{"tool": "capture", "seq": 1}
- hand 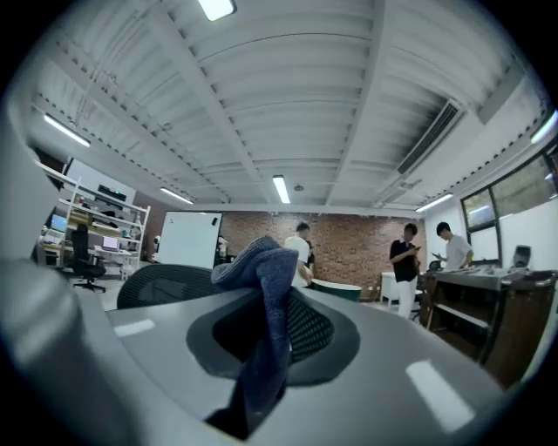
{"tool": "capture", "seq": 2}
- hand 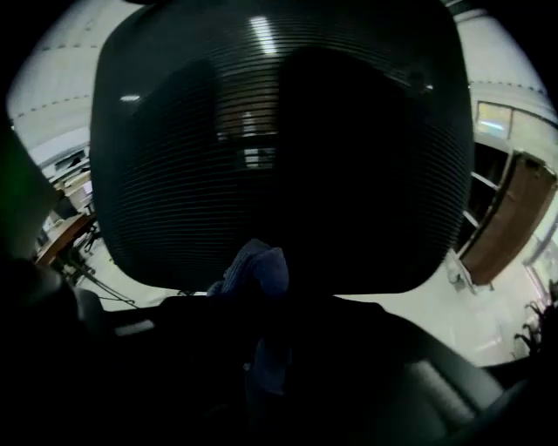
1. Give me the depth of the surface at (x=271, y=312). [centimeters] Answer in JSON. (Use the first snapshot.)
{"value_cm": 8.6}
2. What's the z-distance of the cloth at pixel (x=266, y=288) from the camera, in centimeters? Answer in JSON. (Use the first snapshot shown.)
{"value_cm": 8.9}
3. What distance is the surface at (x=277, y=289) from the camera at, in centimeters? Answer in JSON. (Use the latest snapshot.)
{"value_cm": 9.1}
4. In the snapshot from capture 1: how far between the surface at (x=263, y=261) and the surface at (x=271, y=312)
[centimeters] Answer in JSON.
{"value_cm": 4.1}
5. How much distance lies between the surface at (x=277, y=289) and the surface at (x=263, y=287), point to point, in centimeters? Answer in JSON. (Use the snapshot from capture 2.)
{"value_cm": 1.0}
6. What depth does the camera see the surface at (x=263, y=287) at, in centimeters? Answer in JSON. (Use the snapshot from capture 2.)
{"value_cm": 9.0}
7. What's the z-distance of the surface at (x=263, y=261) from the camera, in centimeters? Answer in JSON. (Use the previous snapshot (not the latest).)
{"value_cm": 9.2}
